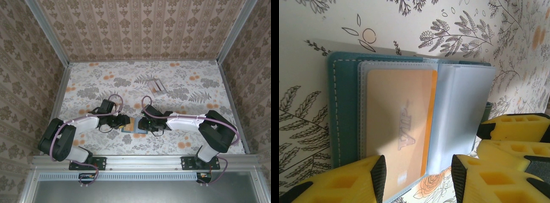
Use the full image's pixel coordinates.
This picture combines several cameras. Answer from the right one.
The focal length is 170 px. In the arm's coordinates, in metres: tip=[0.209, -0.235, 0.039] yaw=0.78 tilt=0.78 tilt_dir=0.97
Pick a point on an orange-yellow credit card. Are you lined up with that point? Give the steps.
Orange-yellow credit card: at (398, 122)
Spot straight below the gripper: (399, 149)
Offset right in the picture ≈ -0.001 m
Offset up in the picture ≈ 0.019 m
Picture right, in the arm's axes = (cos(yaw), sin(yaw)) = (cos(0.78), sin(0.78)) = (0.711, 0.703)
Picture up, in the arm's axes = (-sin(yaw), cos(yaw)) = (-0.703, 0.711)
Move = offset right * picture right + offset up * picture up = -0.001 * (0.711, 0.703) + 0.019 * (-0.703, 0.711) = (-0.014, 0.013) m
Target = tip + move = (0.209, -0.235) + (-0.014, 0.013) = (0.195, -0.222) m
Distance to move = sqrt((-0.014)^2 + 0.013^2) = 0.019 m
Lined up (within 0.02 m)? 0.019 < 0.02, so yes
